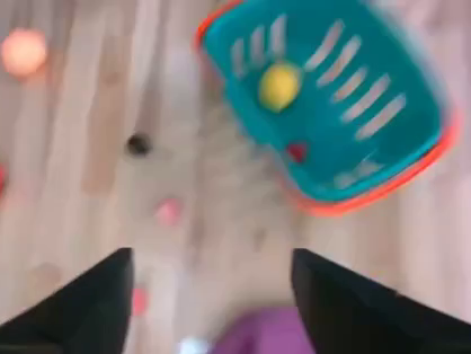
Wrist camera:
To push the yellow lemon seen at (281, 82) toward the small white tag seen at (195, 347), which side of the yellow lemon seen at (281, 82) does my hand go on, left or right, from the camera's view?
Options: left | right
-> right
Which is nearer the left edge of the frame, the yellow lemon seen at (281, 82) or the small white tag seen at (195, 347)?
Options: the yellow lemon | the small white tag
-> the small white tag
